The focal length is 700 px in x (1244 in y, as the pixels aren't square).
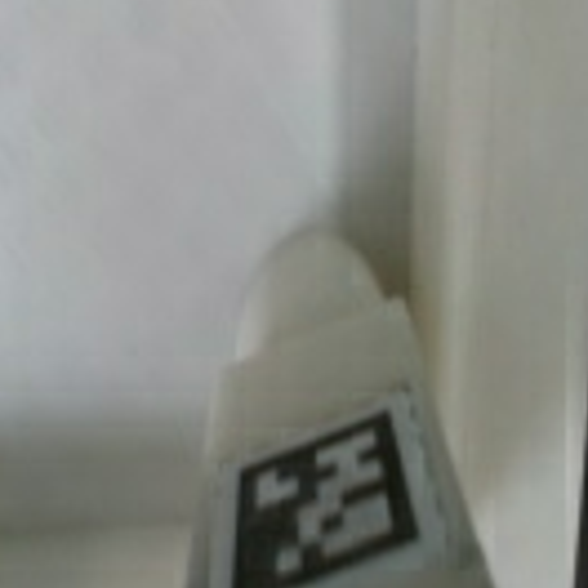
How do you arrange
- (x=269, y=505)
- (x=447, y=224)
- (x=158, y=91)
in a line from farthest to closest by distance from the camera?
(x=158, y=91)
(x=447, y=224)
(x=269, y=505)

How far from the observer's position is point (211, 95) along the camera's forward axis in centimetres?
13.7

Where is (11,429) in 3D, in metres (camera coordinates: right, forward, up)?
(-0.058, 0.146, -0.016)

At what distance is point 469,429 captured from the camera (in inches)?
4.81

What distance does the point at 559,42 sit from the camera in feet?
0.365

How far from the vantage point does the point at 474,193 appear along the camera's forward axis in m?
0.115

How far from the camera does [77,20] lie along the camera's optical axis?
133 millimetres

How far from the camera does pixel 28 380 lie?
5.70 inches

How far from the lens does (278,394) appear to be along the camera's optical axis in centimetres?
9.2

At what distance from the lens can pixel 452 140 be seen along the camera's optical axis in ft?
0.372

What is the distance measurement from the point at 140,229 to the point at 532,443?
78mm

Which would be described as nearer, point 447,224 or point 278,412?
point 278,412

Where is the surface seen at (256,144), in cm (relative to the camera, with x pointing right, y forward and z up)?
(-0.7, 13.9, 1.7)

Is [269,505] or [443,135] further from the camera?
[443,135]

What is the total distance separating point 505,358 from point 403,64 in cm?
3.9

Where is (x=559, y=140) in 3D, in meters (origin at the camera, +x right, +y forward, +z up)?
(0.043, 0.114, 0.014)

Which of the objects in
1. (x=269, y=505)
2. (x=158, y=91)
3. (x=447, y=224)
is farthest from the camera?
(x=158, y=91)

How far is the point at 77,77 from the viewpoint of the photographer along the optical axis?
13.5 cm

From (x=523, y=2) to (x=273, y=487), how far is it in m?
0.062

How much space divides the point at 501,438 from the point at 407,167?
0.037 meters

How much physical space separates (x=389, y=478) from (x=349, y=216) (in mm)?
70

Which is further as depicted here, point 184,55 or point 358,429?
point 184,55

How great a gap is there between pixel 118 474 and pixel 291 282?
0.045 m
